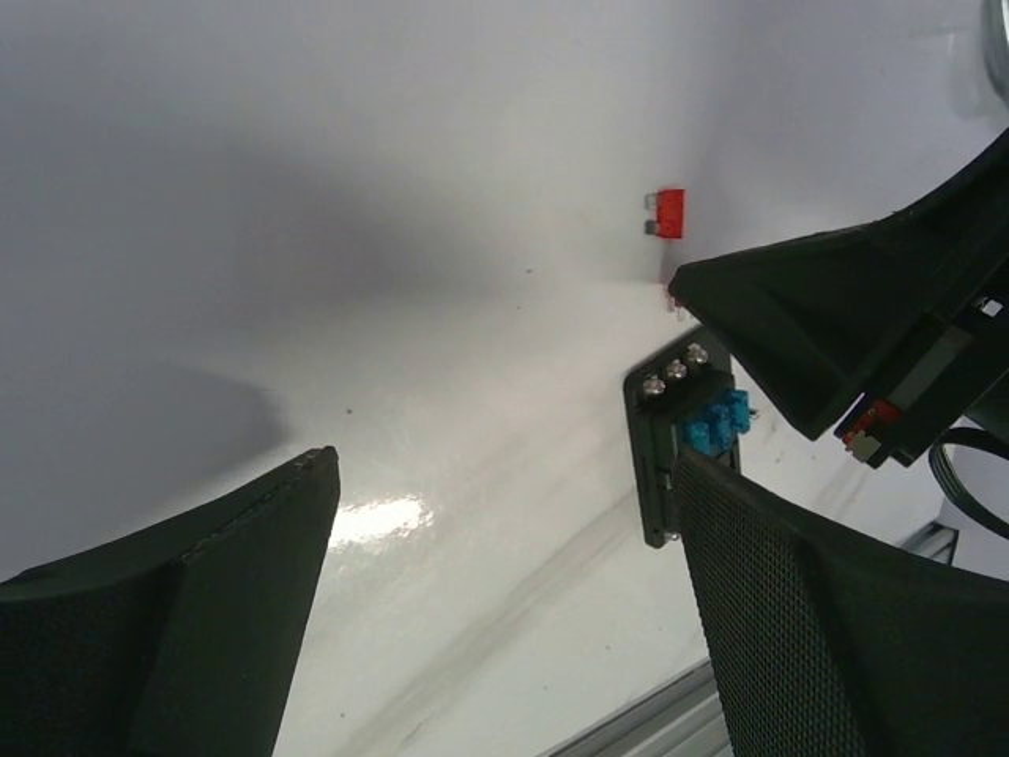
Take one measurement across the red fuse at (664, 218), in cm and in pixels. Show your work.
Actual size: about 1.8 cm
Edges: (664, 238), (666, 190)
Apparent size = sqrt((666 - 664)^2 + (238 - 190)^2) = 48 px
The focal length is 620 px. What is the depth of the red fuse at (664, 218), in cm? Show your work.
Depth = focal length * actual size / apparent size = 620 * 1.8 / 48 = 23.2 cm
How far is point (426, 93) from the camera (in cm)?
16.3
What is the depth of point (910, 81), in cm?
36.5
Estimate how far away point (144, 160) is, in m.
0.12
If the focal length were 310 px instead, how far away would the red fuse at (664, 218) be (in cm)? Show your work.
Depth = focal length * actual size / apparent size = 310 * 1.8 / 48 = 11.6 cm
